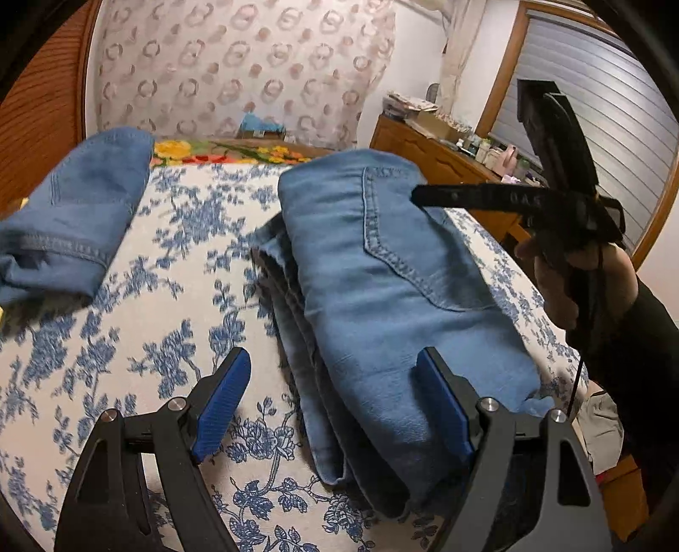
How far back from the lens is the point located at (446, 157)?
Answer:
143.0 cm
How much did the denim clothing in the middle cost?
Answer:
The photo doesn't show what the denim clothing cost, so I can't tell.
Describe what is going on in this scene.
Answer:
A gripper with blue pads reaches toward folded denim on a bed with a blue and white floral cover, and another piece of denim lies to the left. On the right, a hand in a dark sleeve holds a black device. Behind the bed are a patterned curtain or panel, a window with blinds and wooden furniture with many items on top.
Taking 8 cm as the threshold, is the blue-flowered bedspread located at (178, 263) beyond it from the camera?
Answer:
yes
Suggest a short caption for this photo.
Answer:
Folding denim on a floral bed
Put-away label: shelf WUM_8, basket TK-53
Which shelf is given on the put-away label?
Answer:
The label gives shelf WUM_8.
